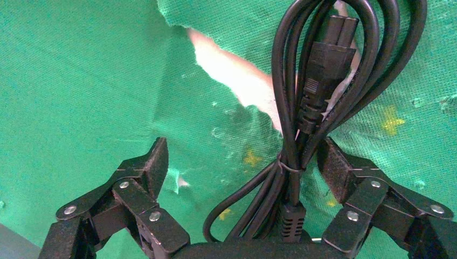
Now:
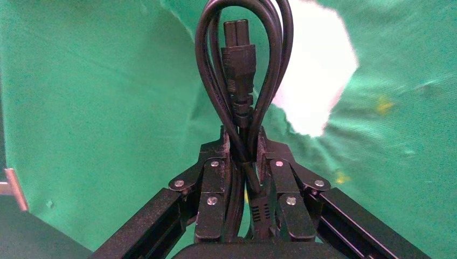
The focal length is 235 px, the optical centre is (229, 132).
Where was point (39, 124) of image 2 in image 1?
out of view
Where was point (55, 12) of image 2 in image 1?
out of view
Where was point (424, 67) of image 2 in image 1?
out of view
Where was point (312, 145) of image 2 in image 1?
hidden
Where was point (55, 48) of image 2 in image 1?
out of view
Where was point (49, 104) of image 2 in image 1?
out of view
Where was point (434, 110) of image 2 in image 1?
out of view
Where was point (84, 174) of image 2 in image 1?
[33, 173]
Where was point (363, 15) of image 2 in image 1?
out of view
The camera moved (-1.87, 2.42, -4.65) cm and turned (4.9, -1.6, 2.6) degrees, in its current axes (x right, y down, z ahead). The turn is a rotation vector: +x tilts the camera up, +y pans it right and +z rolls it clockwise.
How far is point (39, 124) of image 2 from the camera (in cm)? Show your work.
Match in image 1: out of view, so can't triangulate
Estimated depth ~ 30.5 cm
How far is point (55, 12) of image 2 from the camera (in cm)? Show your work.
Match in image 1: out of view, so can't triangulate
Estimated depth ~ 24.3 cm
